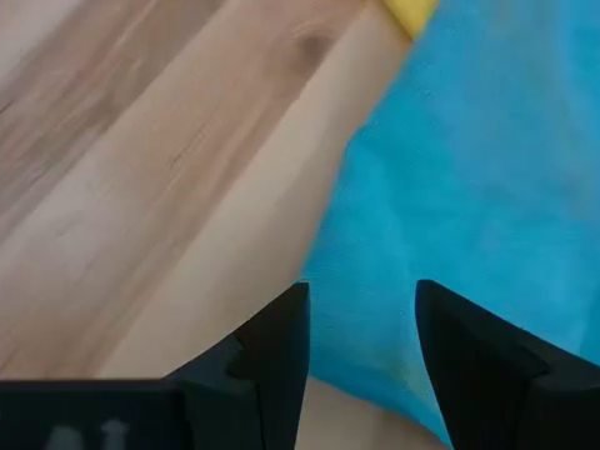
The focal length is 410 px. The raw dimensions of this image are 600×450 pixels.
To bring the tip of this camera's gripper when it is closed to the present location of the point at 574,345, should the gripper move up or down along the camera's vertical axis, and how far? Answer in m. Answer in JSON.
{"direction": "down", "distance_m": 0.032}

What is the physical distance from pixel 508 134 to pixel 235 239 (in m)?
0.128

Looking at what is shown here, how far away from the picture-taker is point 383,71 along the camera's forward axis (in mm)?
173

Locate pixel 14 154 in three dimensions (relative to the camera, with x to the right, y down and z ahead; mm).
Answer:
(-87, -21, 128)

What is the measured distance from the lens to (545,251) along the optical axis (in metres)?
0.173

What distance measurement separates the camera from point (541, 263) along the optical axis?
171mm

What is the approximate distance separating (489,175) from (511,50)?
6.3 cm

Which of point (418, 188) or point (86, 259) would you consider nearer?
point (86, 259)

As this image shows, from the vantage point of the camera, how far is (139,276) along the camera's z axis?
13.1cm

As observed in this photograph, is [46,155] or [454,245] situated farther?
[454,245]

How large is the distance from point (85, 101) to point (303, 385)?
0.114m

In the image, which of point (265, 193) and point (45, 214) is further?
point (265, 193)

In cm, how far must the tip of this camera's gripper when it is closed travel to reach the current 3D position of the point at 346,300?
3.5

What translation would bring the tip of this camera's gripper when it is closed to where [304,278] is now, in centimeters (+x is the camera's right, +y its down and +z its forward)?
(-1.5, -0.1, 3.5)

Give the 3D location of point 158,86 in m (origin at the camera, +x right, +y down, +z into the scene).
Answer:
(-0.049, -0.048, 0.144)

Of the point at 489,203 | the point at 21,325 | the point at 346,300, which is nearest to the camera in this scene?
the point at 21,325

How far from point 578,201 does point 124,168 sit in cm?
19.3

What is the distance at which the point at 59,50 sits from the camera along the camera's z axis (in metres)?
0.138

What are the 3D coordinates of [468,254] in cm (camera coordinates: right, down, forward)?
(6.9, 1.2, 16.3)

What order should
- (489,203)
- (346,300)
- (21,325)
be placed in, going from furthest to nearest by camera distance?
(489,203) > (346,300) > (21,325)

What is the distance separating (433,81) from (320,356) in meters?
0.120

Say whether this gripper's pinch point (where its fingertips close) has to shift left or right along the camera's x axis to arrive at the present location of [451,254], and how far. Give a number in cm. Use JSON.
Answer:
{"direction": "right", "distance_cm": 4.5}

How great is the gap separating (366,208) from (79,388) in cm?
12.7

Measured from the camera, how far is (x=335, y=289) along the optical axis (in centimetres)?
14.3

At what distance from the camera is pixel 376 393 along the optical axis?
0.463ft

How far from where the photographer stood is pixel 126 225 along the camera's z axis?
0.133 metres

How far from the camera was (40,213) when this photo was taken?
0.127 m
